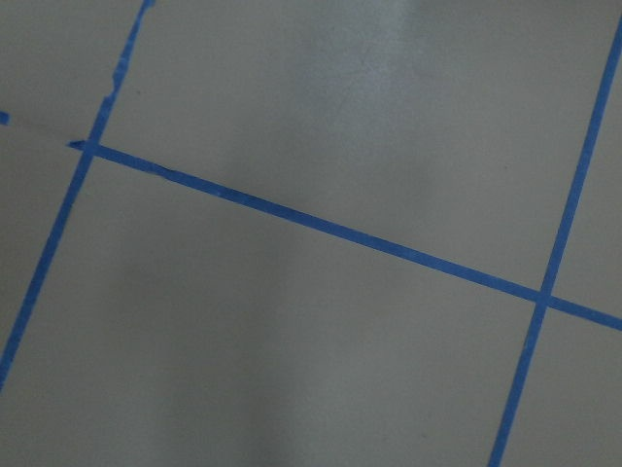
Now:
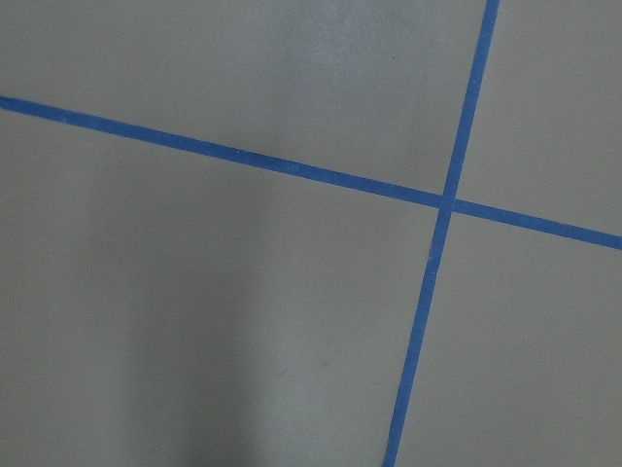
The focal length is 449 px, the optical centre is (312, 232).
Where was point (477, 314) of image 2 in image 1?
[564, 404]
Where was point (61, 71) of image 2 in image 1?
[217, 150]
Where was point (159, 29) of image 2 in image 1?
[305, 123]
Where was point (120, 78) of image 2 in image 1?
[267, 161]
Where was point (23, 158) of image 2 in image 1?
[174, 222]
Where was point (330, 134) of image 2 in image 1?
[444, 227]
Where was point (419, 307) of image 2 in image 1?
[512, 392]
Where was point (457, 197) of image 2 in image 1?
[553, 294]
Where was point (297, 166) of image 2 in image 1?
[413, 253]
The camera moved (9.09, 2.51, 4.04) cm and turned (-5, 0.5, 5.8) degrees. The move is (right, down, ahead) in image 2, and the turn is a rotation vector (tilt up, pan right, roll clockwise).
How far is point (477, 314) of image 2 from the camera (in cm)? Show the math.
In image 1: (564, 404)
Lens distortion: small
With the camera's turn undone = (564, 404) rotated by (5, -0.5, -5.8) degrees = (566, 335)
Shift in x = 566 - 477 = 89 px
Pixels from centre = 566 - 312 = 254 px
Depth = (focal length * move right - pixels from centre * move ahead) / shift = (449 * 9.09 - 254 * 4.04) / 89 = (4081.41 - 1026.16) / 89 = 3055.25 / 89 = 34.3 cm
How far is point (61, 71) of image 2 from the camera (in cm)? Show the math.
In image 1: (217, 150)
Lens distortion: small
With the camera's turn undone = (217, 150) rotated by (5, -0.5, -5.8) degrees = (201, 119)
Shift in x = 201 - 61 = 140 px
Pixels from centre = 201 - 312 = -111 px
Depth = (focal length * move right - pixels from centre * move ahead) / shift = (449 * 9.09 - (-111) * 4.04) / 140 = (4081.41 - (-448.44)) / 140 = 4529.85 / 140 = 32.4 cm
